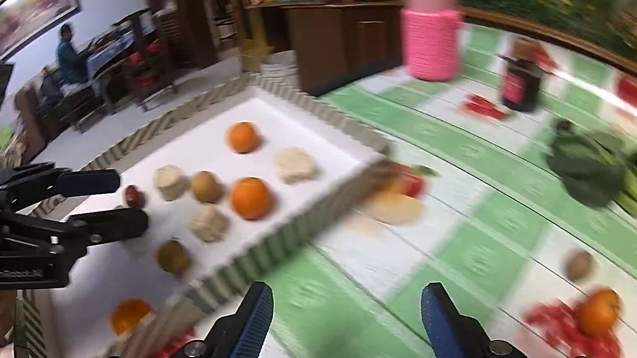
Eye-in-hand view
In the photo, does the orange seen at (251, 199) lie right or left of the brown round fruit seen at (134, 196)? right
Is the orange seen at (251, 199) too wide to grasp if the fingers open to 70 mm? No
